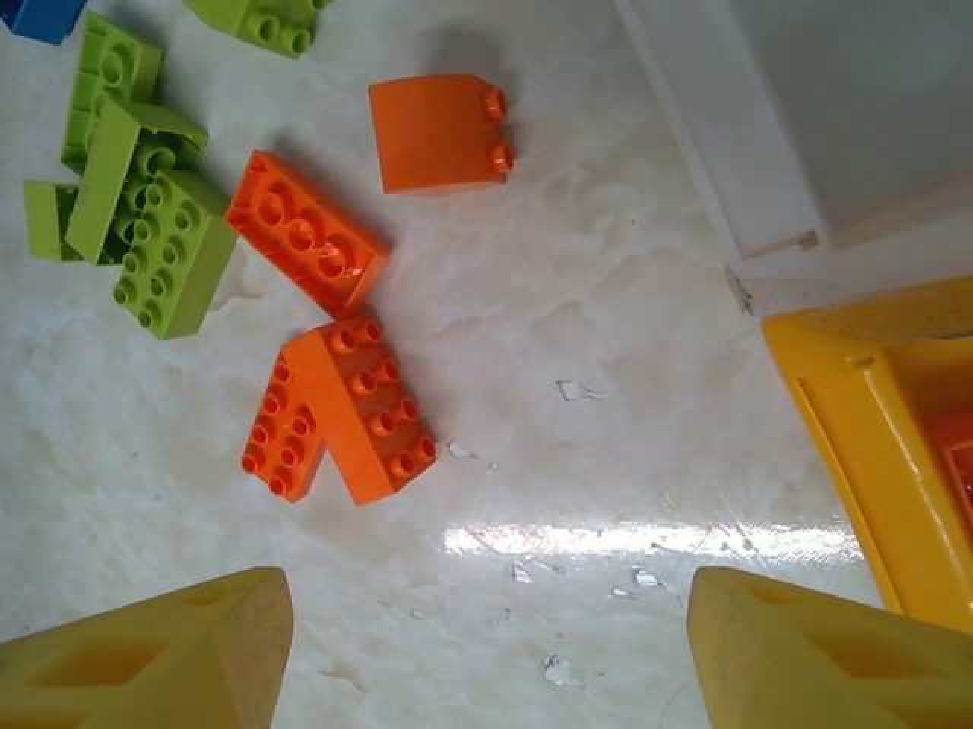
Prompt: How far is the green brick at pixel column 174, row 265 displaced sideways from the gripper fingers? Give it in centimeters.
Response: That's 12.2 centimeters left.

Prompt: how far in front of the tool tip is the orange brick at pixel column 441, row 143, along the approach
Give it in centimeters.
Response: Still 12.1 centimeters.

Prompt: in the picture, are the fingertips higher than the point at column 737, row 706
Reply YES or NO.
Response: YES.

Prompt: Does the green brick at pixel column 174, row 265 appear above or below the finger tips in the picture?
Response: The green brick at pixel column 174, row 265 appears above the finger tips in the picture.

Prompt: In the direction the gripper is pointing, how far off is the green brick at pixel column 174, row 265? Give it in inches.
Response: Approximately 6.3 inches.

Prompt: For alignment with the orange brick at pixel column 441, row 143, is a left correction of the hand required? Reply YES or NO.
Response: YES

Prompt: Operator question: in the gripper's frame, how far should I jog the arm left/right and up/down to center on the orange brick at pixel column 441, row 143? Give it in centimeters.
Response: Go 1.4 centimeters left and 5.6 centimeters up.

